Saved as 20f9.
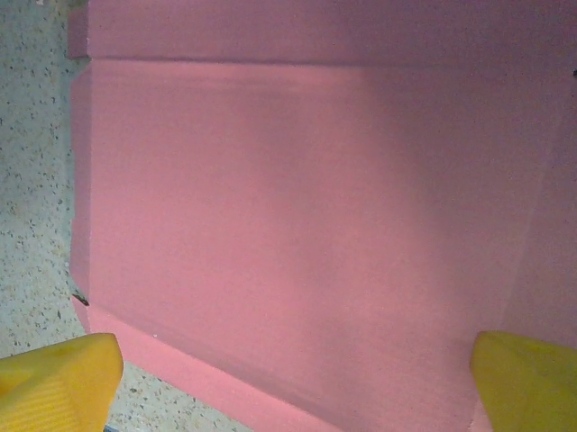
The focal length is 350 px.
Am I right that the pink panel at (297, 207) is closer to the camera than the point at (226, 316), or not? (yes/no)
yes
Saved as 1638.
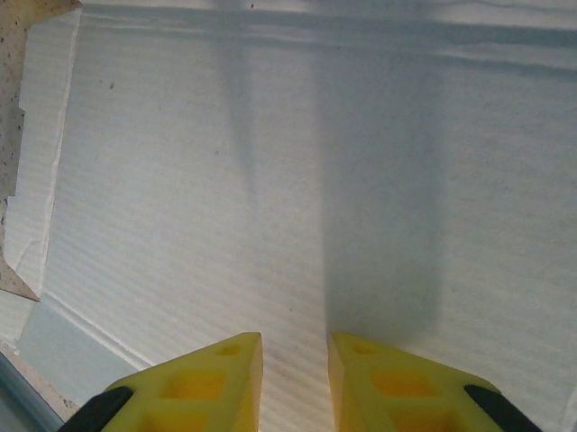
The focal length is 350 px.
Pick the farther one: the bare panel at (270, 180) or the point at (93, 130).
the point at (93, 130)
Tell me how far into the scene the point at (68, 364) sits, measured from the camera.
approx. 159 millimetres
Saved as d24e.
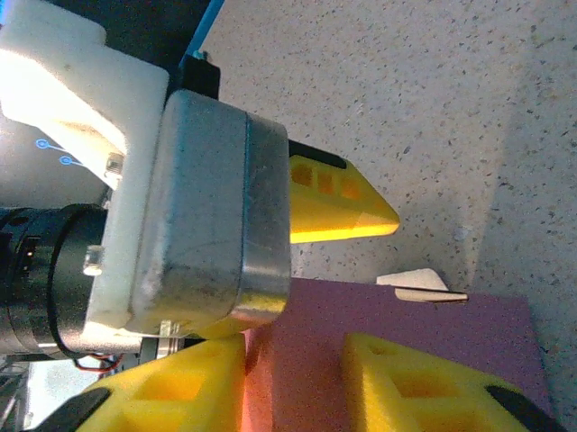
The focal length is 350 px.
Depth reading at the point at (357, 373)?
approx. 75 millimetres
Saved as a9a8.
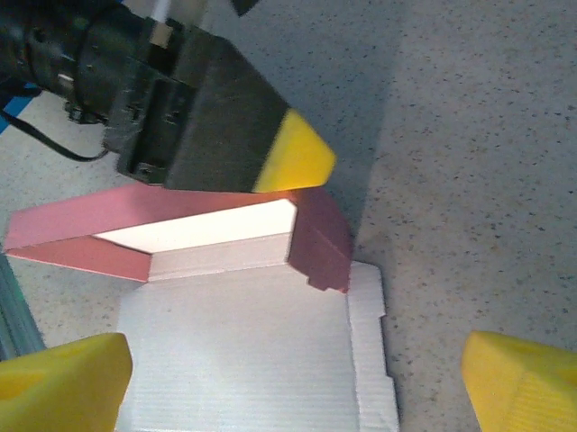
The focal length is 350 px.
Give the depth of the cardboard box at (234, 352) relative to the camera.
approx. 278 millimetres
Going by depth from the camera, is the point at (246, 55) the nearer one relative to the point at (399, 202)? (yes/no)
no
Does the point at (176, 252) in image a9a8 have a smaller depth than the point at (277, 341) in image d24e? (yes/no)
no
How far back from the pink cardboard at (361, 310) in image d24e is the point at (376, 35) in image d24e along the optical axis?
approx. 159 millimetres
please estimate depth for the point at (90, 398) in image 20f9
approx. 81 millimetres
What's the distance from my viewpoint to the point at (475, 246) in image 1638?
approx. 82 millimetres
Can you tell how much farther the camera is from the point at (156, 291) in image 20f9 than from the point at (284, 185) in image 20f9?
approx. 39 millimetres
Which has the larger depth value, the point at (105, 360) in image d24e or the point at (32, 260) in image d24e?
the point at (105, 360) in image d24e
